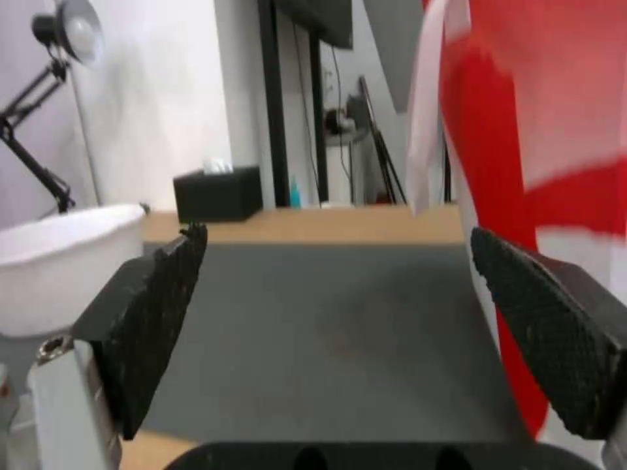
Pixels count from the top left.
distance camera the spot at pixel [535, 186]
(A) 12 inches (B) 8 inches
B
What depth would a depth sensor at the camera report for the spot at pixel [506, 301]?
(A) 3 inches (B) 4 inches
B
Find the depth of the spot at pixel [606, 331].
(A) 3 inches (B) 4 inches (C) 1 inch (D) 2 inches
A
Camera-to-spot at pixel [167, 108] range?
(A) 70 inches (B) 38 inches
B
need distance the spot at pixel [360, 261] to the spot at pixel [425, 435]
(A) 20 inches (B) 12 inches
B
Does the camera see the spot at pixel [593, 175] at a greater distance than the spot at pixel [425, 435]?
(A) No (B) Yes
A
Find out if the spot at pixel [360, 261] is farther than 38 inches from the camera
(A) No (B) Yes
A
